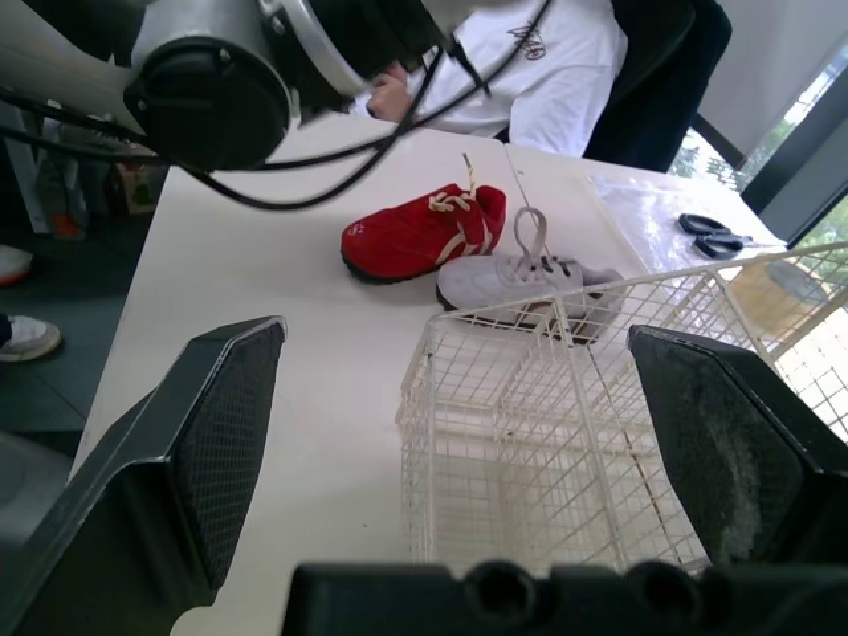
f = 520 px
Operator: Suppose the photo fades out column by column, beginning on the right. Is the white shoe at pixel (36, 338) gone before the middle of the picture?
Robot: no
Operator: If a robot that mixes up left and right were told to grab the one on the right in this view, which of the red shoe at pixel (404, 241) or the white shoe at pixel (36, 338) would it grab?
Robot: the white shoe
Operator: A rangefinder aimed at the white shoe at pixel (36, 338) accidentally measured the red shoe at pixel (404, 241) instead. Is the resulting reading for the white shoe at pixel (36, 338) too high or too low?
Robot: too low
Operator: Switching sharp focus from the white shoe at pixel (36, 338) to the red shoe at pixel (404, 241), should the focus distance move farther or nearer?
Robot: nearer
